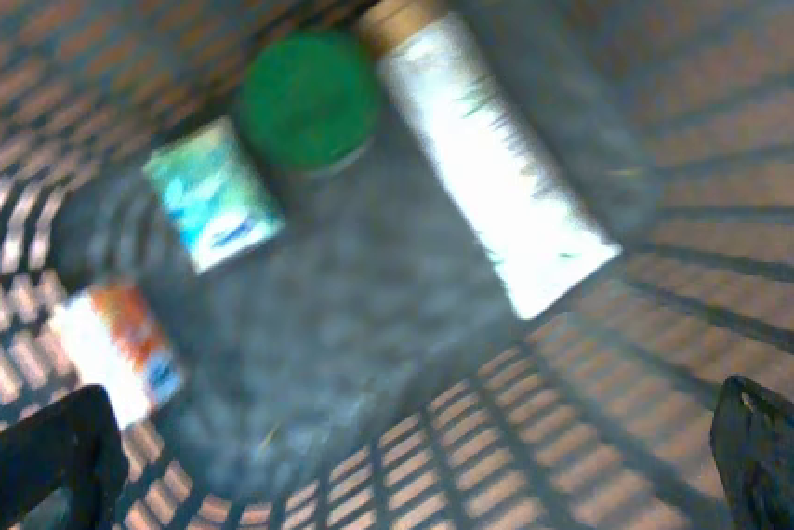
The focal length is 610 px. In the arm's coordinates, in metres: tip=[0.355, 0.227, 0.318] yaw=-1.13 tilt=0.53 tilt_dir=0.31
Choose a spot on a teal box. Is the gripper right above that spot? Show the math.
Teal box: pixel (211, 196)
Where the gripper would land: (383, 287)
Offset right in the image ≈ -0.104 m
Offset up in the image ≈ 0.054 m
Image right, in the arm's axes = (cos(yaw), sin(yaw)) = (cos(-1.13), sin(-1.13)) = (0.427, -0.904)
Image up, in the arm's axes = (-sin(yaw), cos(yaw)) = (0.904, 0.427)
Move = offset right × image right + offset up × image up = -0.104 × (0.427, -0.904) + 0.054 × (0.904, 0.427) = (0.004, 0.117) m
Goal = tip + move = (0.355, 0.227) + (0.004, 0.117) = (0.359, 0.344) m
Distance to move = √(0.004² + 0.117²) = 0.117 m
Lined up (within 0.02 m)? 0.117 ≥ 0.02, so no
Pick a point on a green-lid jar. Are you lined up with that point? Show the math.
Green-lid jar: pixel (309, 101)
Where the gripper would land: (383, 287)
Offset right in the image ≈ -0.040 m
Offset up in the image ≈ 0.100 m
Image right, in the arm's axes = (cos(yaw), sin(yaw)) = (cos(-1.13), sin(-1.13)) = (0.427, -0.904)
Image up, in the arm's axes = (-sin(yaw), cos(yaw)) = (0.904, 0.427)
Move = offset right × image right + offset up × image up = -0.040 × (0.427, -0.904) + 0.100 × (0.904, 0.427) = (0.073, 0.079) m
Goal = tip + move = (0.355, 0.227) + (0.073, 0.079) = (0.428, 0.306) m
Distance to move = √(0.073² + 0.079²) = 0.108 m
Lined up (within 0.02 m)? 0.108 ≥ 0.02, so no
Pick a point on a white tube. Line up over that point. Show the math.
White tube: pixel (486, 145)
Where the gripper would land: (383, 287)
Offset right in the image ≈ 0.058 m
Offset up in the image ≈ 0.085 m
Image right, in the arm's axes = (cos(yaw), sin(yaw)) = (cos(-1.13), sin(-1.13)) = (0.427, -0.904)
Image up, in the arm's axes = (-sin(yaw), cos(yaw)) = (0.904, 0.427)
Move = offset right × image right + offset up × image up = 0.058 × (0.427, -0.904) + 0.085 × (0.904, 0.427) = (0.102, -0.016) m
Goal = tip + move = (0.355, 0.227) + (0.102, -0.016) = (0.457, 0.211) m
Distance to move = √(0.102² + (-0.016)²) = 0.103 m
Lined up already (within 0.02 m)? 0.103 ≥ 0.02, so no
